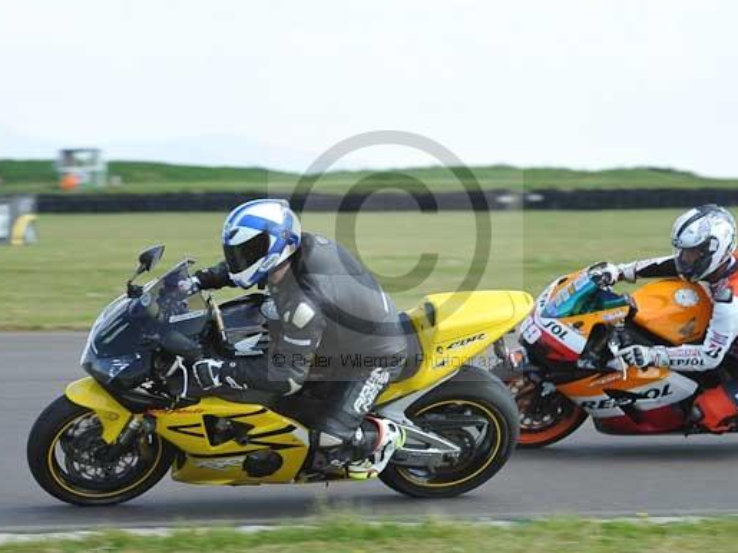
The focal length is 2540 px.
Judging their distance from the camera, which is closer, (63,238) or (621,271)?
(621,271)

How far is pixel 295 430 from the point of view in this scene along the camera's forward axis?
13.2 meters

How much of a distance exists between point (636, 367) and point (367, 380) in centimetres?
267

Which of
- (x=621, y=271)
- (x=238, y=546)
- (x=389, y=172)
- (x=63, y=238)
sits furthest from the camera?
(x=389, y=172)

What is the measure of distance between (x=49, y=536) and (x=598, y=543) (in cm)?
254

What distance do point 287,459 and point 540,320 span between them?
10.3 feet

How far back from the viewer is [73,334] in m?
25.4

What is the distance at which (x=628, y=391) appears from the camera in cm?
1572

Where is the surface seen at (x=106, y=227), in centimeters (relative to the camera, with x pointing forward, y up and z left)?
(5965, 116, 615)

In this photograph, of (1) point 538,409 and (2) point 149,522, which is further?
(1) point 538,409

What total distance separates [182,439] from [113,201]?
189ft

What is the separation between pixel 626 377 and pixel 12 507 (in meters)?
4.18

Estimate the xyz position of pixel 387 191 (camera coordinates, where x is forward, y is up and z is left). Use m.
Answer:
(69.36, 2.33, -0.51)

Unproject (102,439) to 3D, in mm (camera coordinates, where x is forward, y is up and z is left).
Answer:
(13054, -834, 1366)

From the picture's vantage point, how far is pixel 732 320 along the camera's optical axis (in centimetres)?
1543

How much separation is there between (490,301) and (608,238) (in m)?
37.3

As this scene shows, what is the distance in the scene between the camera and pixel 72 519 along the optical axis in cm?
1290

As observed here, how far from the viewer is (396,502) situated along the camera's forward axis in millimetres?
13855

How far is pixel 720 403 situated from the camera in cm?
1567

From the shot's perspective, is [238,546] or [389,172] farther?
[389,172]

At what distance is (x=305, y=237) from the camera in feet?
43.0

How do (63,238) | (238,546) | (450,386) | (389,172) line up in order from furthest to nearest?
(389,172) > (63,238) > (450,386) > (238,546)

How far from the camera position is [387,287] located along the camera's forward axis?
3528 centimetres
